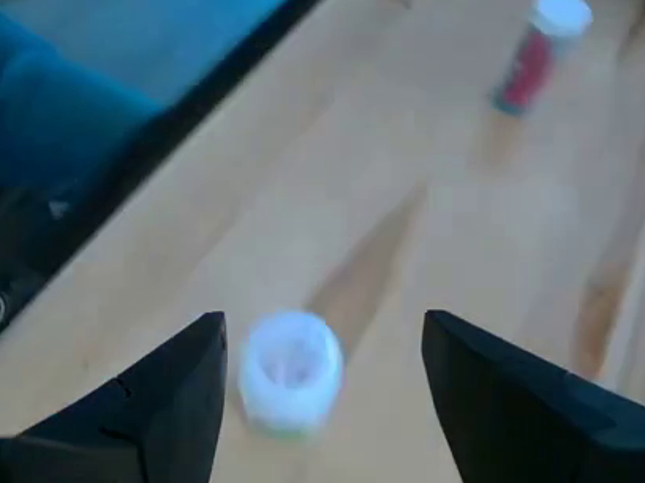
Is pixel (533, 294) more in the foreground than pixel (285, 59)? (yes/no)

Yes.

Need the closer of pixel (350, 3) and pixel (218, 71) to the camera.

Pixel (218, 71).

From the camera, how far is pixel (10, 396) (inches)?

7.7 inches.

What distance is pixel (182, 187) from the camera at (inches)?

10.2 inches.

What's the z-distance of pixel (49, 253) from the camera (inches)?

8.9 inches.

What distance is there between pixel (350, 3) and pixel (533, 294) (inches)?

9.0 inches.

